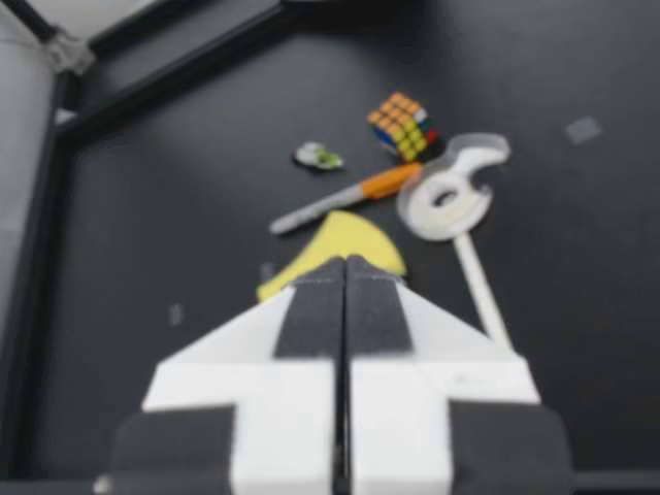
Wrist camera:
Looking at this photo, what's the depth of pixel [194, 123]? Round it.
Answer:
Around 71 cm.
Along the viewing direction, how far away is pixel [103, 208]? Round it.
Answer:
About 71 cm.
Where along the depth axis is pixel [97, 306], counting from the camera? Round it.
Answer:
Roughly 61 cm from the viewpoint.
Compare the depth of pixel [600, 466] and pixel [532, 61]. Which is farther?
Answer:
Looks like pixel [532, 61].
